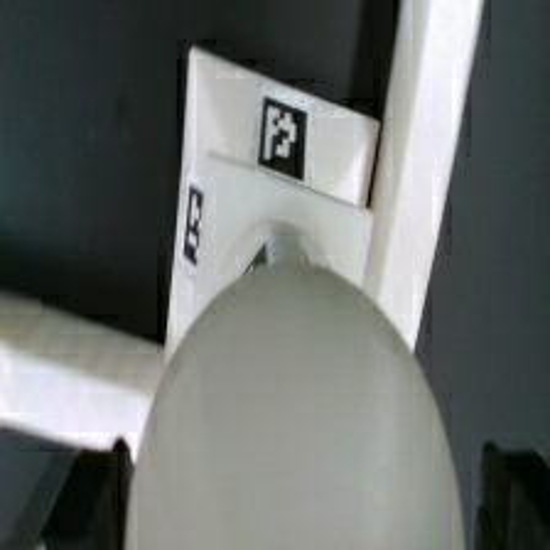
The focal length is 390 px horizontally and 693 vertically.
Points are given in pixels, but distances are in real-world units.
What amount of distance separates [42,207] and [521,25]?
8.91 inches

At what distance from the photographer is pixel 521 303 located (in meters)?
0.204

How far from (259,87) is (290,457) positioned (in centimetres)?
12.1

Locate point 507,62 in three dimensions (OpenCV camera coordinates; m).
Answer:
(0.107, -0.055, 0.182)

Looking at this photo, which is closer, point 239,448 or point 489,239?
point 239,448

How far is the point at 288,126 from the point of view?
0.166 meters

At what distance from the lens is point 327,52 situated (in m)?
0.176

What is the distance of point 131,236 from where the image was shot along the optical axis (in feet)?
0.605

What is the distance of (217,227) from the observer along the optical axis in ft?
0.416

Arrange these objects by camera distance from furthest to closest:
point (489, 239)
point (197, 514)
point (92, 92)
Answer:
point (489, 239), point (92, 92), point (197, 514)

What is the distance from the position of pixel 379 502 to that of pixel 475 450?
0.183 meters

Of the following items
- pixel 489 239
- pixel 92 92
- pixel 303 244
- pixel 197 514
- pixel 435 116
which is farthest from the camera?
pixel 489 239

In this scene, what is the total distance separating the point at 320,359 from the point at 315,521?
15 millimetres

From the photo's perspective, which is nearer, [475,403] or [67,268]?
[67,268]

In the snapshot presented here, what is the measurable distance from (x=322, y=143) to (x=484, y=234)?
9.1 cm

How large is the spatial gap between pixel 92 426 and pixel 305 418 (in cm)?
13.0

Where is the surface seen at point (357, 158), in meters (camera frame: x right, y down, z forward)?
(0.035, -0.028, 0.172)

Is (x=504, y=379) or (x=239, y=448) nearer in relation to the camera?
(x=239, y=448)

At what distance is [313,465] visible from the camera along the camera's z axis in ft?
0.210

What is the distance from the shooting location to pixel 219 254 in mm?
128

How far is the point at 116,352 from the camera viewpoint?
18.4 cm

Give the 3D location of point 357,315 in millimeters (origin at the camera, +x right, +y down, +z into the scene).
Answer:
(14, 5, 69)

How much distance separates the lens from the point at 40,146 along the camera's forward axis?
0.175 metres
